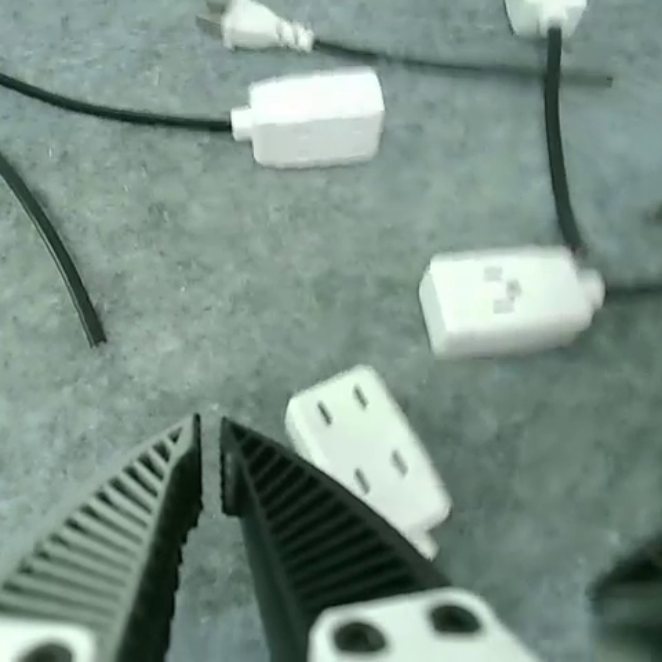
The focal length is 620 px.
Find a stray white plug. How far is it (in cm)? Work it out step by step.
Pixel: (305, 120)
Opposite edges: (233, 129), (384, 112)
Span in the image = √((384 - 233)² + (129 - 112)²) = 152 px
Real span ≈ 5.8 cm
Depth = focal length × real span / span in the image = 620 × 5.8 / 152 = 23.7 cm
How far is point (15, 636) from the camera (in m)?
0.071
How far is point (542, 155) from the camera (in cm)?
26.1
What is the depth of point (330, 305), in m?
0.225
